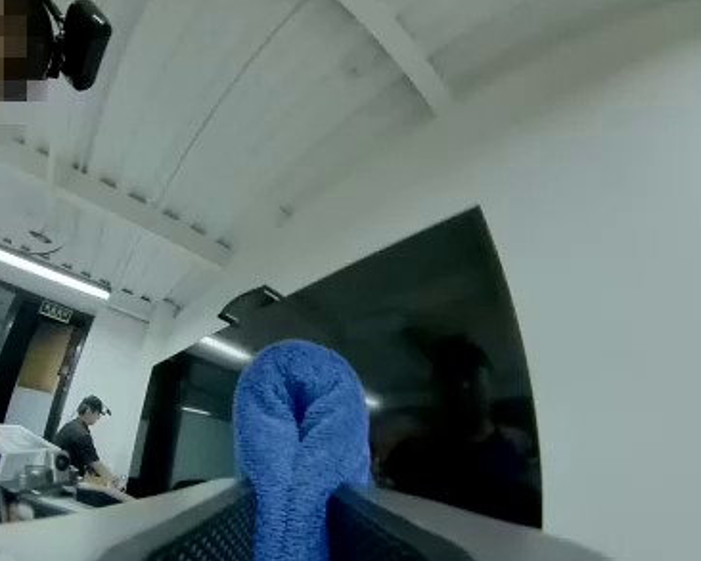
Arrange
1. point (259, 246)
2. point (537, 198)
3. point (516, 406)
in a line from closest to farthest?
point (516, 406)
point (537, 198)
point (259, 246)

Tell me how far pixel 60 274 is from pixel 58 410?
5.628 feet

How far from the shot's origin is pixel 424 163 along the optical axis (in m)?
1.218

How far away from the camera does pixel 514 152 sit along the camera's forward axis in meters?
0.944

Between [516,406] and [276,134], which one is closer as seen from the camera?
[516,406]

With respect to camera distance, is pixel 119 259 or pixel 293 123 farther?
pixel 119 259

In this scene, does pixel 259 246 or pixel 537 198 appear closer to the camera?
pixel 537 198

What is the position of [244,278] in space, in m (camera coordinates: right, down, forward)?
(-0.713, -0.029, 1.888)

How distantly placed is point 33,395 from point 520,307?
13.738 ft

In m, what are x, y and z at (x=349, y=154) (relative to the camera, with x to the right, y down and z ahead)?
(0.007, -0.714, 1.641)

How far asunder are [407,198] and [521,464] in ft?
3.595

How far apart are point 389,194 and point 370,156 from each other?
0.362 metres

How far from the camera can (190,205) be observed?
1867 millimetres

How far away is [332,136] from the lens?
1.553 m

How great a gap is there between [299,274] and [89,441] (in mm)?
2074

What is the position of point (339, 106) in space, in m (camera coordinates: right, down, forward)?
(-0.030, -0.878, 1.414)

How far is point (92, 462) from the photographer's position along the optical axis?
53.90 inches

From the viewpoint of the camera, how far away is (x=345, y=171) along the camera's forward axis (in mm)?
1626

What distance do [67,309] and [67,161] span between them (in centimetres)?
184.8

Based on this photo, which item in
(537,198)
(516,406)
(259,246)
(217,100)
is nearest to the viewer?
(516,406)

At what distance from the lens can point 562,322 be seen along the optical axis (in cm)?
64.2

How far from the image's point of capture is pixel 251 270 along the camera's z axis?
1858 mm

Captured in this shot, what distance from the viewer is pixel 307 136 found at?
1.542 m
